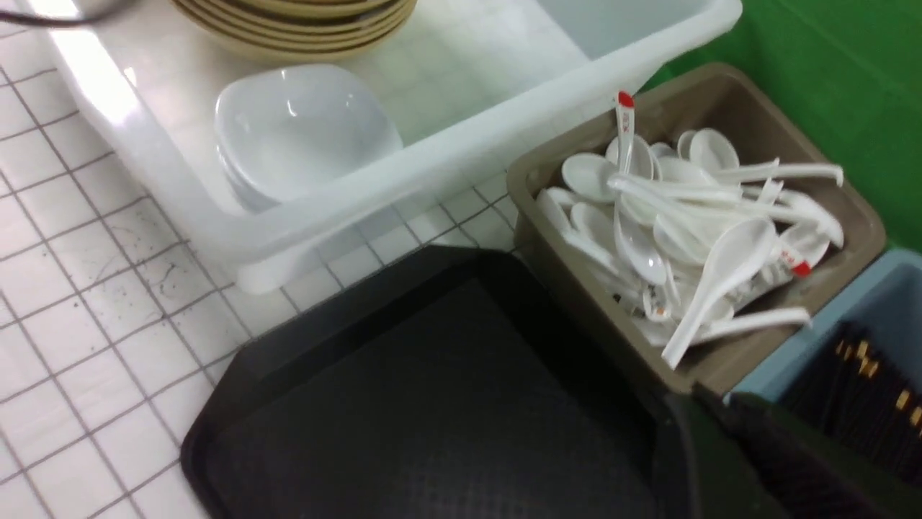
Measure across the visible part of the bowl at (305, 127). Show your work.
True size ~ 12.3 cm
Edge pixels: (222, 157), (373, 95)
Apparent size = sqrt((373 - 222)**2 + (157 - 95)**2) = 163 px
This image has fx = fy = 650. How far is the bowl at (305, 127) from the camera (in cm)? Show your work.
Depth = focal length * true size / apparent size = 650 * 12.3 / 163 = 49.0 cm
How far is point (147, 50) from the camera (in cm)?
58.0
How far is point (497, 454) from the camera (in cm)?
48.8
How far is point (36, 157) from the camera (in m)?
0.511
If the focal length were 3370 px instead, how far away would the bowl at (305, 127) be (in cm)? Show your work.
Depth = focal length * true size / apparent size = 3370 * 12.3 / 163 = 254.3 cm
